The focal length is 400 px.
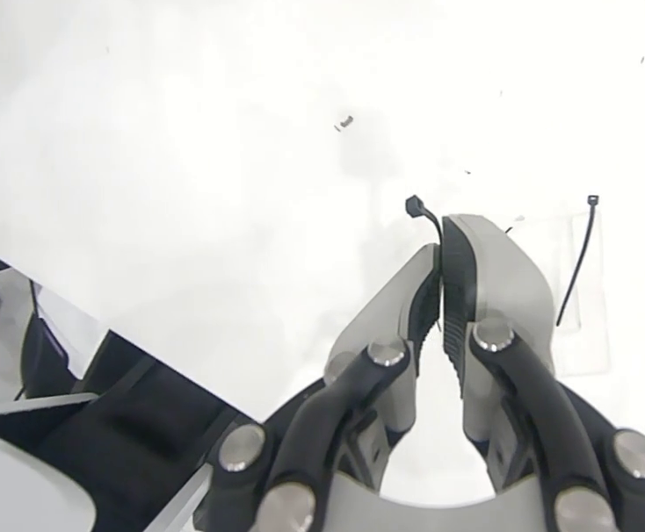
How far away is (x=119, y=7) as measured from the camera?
0.251 metres

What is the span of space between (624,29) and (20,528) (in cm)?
44.7

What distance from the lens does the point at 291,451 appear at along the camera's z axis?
7.1 centimetres

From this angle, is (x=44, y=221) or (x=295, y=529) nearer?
(x=295, y=529)

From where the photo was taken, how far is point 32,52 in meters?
0.275

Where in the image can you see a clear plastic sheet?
(590,323)

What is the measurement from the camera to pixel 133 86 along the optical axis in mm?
263

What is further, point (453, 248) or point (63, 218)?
point (63, 218)

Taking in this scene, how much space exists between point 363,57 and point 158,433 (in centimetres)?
62.1

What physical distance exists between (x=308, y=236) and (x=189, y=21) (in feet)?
0.444

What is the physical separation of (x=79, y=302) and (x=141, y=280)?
47 mm

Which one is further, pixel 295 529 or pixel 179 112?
pixel 179 112

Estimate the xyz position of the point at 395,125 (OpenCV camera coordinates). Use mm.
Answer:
(43, -82, 220)

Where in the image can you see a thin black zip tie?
(419,212)

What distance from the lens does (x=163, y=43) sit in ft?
0.817

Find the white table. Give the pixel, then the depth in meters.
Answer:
(193,26), 0.241 meters

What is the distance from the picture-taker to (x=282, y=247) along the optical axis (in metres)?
0.265

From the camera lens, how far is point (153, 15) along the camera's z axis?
24.6 cm

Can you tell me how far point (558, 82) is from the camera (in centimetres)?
18.3

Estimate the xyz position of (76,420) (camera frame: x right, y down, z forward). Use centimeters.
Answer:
(-30.5, 20.1, 66.0)
